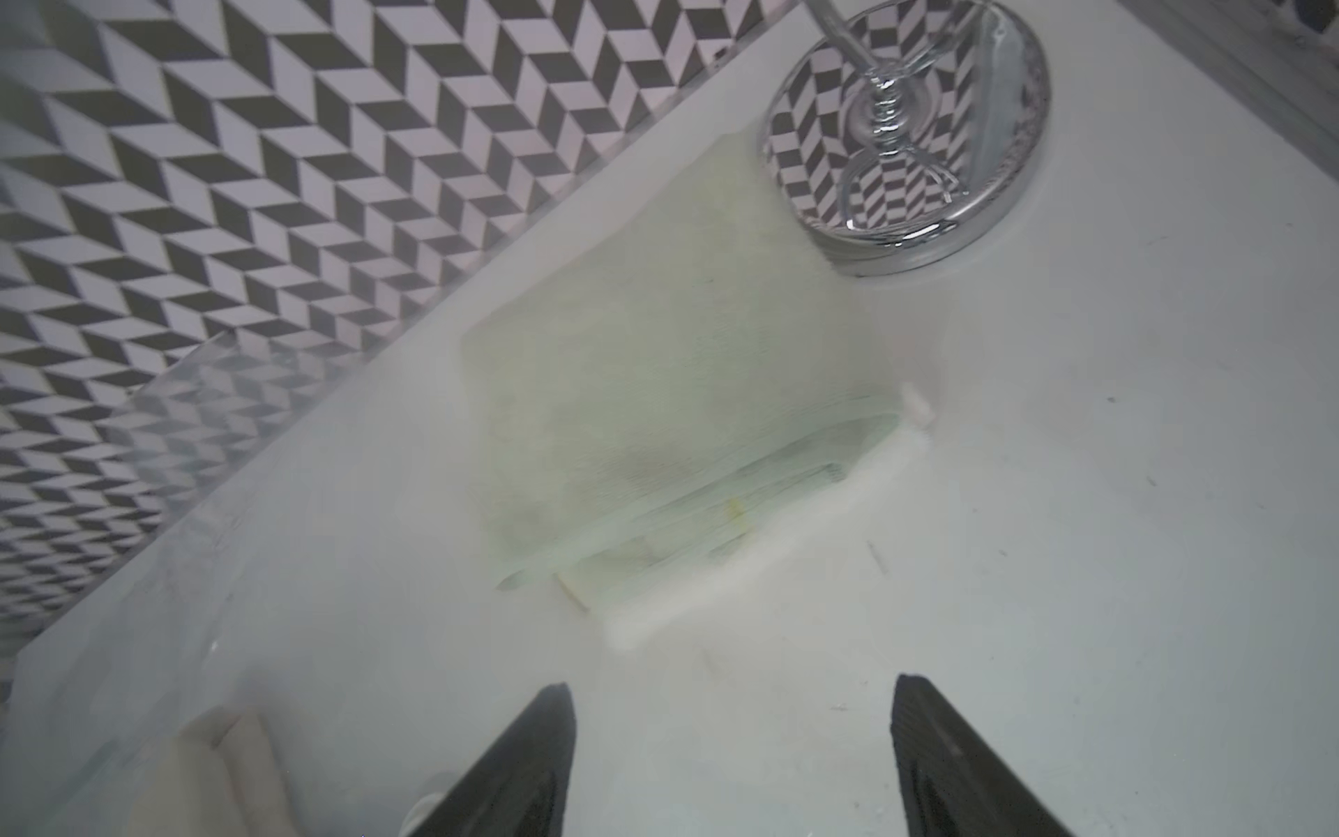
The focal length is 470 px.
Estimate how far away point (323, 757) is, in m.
0.300
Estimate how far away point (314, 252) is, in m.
0.354
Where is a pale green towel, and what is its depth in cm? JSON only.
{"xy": [681, 385], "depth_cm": 22.6}
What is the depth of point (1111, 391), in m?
0.191
